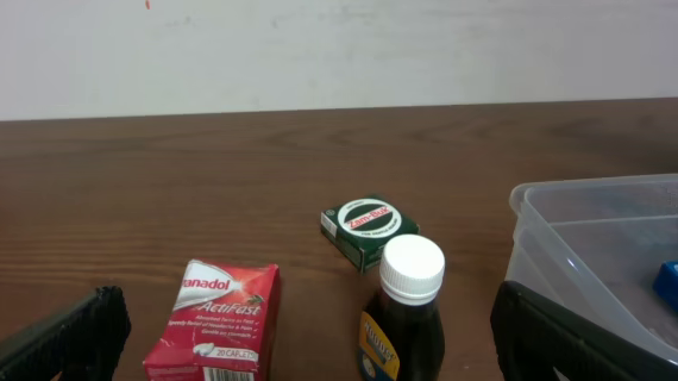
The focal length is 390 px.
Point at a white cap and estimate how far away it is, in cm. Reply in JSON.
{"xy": [412, 267], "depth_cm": 18.1}
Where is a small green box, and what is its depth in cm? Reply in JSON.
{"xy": [364, 222], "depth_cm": 34.3}
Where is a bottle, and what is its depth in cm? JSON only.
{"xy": [401, 341], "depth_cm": 19.8}
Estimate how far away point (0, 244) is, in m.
0.376
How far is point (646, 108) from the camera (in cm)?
58.2
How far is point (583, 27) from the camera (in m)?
0.550
